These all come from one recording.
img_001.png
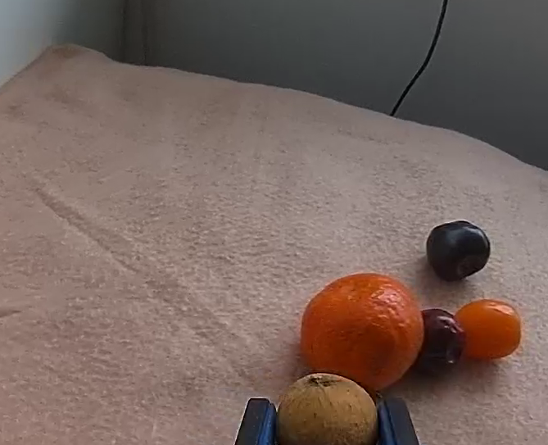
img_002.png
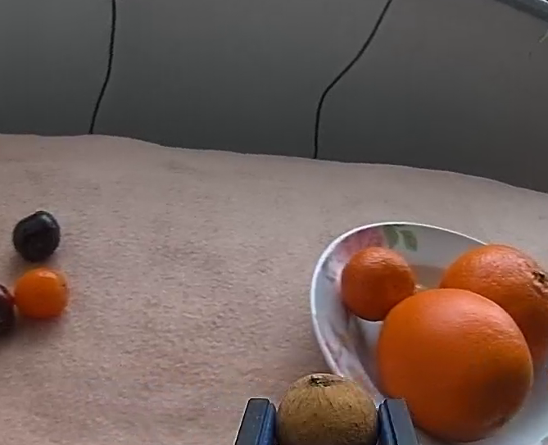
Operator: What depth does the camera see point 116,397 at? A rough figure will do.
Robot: 205 mm
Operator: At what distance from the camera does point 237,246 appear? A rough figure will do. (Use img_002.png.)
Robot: 304 mm
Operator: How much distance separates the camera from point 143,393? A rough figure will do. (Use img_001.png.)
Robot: 151 mm
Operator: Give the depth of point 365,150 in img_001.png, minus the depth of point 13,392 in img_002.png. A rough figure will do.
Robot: 84 mm
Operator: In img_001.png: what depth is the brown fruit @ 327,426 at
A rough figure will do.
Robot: 104 mm
